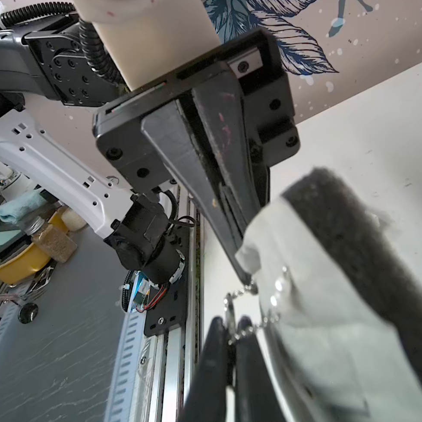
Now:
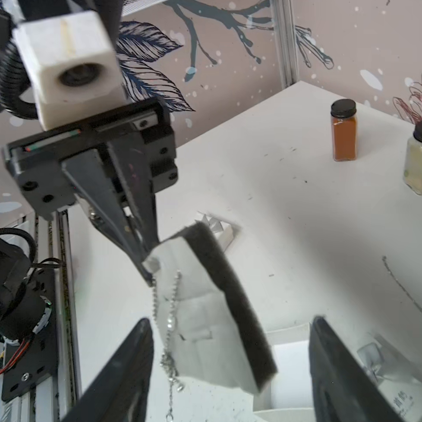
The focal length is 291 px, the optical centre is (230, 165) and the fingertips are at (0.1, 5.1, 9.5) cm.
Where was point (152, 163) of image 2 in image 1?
[262, 125]
